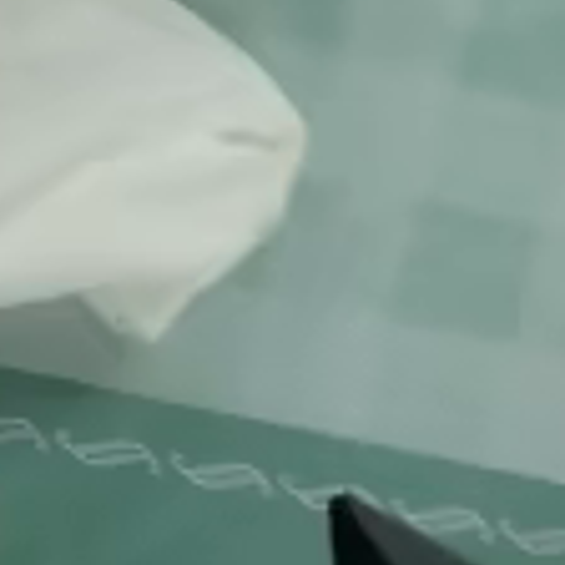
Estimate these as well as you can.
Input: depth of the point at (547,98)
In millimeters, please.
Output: 373
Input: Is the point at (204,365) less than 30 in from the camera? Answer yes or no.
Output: Yes.
